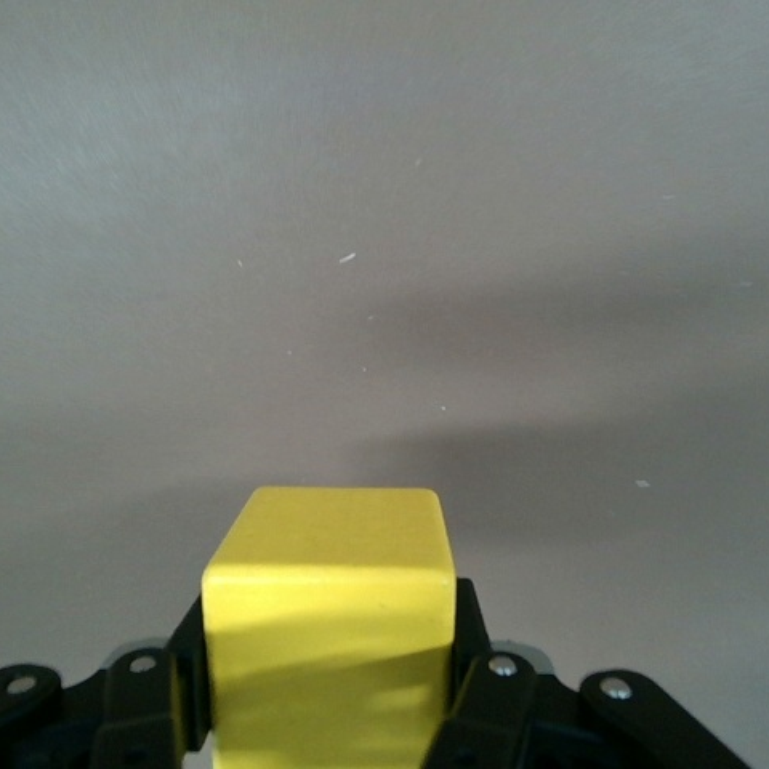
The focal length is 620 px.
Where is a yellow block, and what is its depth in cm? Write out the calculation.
Pixel: (329, 583)
Opposite edges: (205, 628), (452, 628)
Span in the image = 452 - 205 = 247 px
Physical span ≈ 4.7 cm
Depth = focal length * physical span / span in the image = 620 * 4.7 / 247 = 11.8 cm
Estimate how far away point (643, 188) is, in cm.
22.7
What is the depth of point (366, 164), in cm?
22.3
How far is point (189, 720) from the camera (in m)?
0.124
